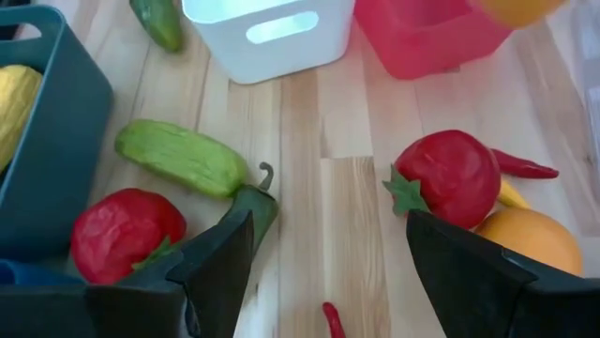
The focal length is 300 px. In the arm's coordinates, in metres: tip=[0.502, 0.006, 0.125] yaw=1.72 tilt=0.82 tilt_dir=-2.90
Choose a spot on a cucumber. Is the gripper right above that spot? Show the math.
Cucumber: at (178, 153)
Spot straight below the gripper: (335, 275)
Gap right in the picture ≈ -0.112 m
Gap up in the picture ≈ 0.082 m
Picture right, in the arm's axes = (cos(yaw), sin(yaw)) = (cos(1.72), sin(1.72)) = (-0.149, 0.989)
Picture up, in the arm's axes = (-sin(yaw), cos(yaw)) = (-0.989, -0.149)
Move = gap right × picture right + gap up × picture up = -0.112 × (-0.149, 0.989) + 0.082 × (-0.989, -0.149) = (-0.064, -0.123) m
Target = tip + move = (0.502, 0.006) + (-0.064, -0.123) = (0.438, -0.117) m
Length of the move = √((-0.064)² + (-0.123)²) = 0.139 m
Lined up (within 0.02 m)? 0.139 ≥ 0.02, so no
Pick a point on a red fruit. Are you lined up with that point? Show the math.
Red fruit: at (127, 224)
Spot straight below the gripper: (335, 275)
Gap right in the picture ≈ -0.127 m
Gap up in the picture ≈ 0.023 m
Picture right, in the arm's axes = (cos(yaw), sin(yaw)) = (cos(1.72), sin(1.72)) = (-0.149, 0.989)
Picture up, in the arm's axes = (-sin(yaw), cos(yaw)) = (-0.989, -0.149)
Move = gap right × picture right + gap up × picture up = -0.127 × (-0.149, 0.989) + 0.023 × (-0.989, -0.149) = (-0.004, -0.129) m
Target = tip + move = (0.502, 0.006) + (-0.004, -0.129) = (0.498, -0.123) m
Length of the move = √((-0.004)² + (-0.129)²) = 0.129 m
Lined up (within 0.02 m)? 0.129 ≥ 0.02, so no
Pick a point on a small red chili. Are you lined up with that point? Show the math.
Small red chili: at (332, 315)
Spot straight below the gripper: (335, 275)
Gap right in the picture ≈ -0.003 m
Gap up in the picture ≈ -0.028 m
Picture right, in the arm's axes = (cos(yaw), sin(yaw)) = (cos(1.72), sin(1.72)) = (-0.149, 0.989)
Picture up, in the arm's axes = (-sin(yaw), cos(yaw)) = (-0.989, -0.149)
Move = gap right × picture right + gap up × picture up = -0.003 × (-0.149, 0.989) + (-0.028) × (-0.989, -0.149) = (0.028, 0.001) m
Target = tip + move = (0.502, 0.006) + (0.028, 0.001) = (0.530, 0.007) m
Length of the move = √(0.028² + 0.001²) = 0.028 m
Lined up (within 0.02 m)? 0.028 ≥ 0.02, so no
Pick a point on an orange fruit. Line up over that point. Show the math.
Orange fruit: at (519, 228)
Spot straight below the gripper: (335, 275)
Gap right in the picture ≈ 0.110 m
Gap up in the picture ≈ 0.017 m
Picture right, in the arm's axes = (cos(yaw), sin(yaw)) = (cos(1.72), sin(1.72)) = (-0.149, 0.989)
Picture up, in the arm's axes = (-sin(yaw), cos(yaw)) = (-0.989, -0.149)
Move = gap right × picture right + gap up × picture up = 0.110 × (-0.149, 0.989) + 0.017 × (-0.989, -0.149) = (-0.033, 0.106) m
Target = tip + move = (0.502, 0.006) + (-0.033, 0.106) = (0.469, 0.112) m
Length of the move = √((-0.033)² + 0.106²) = 0.111 m
Lined up to begin with (within 0.02 m)? 0.111 ≥ 0.02, so no
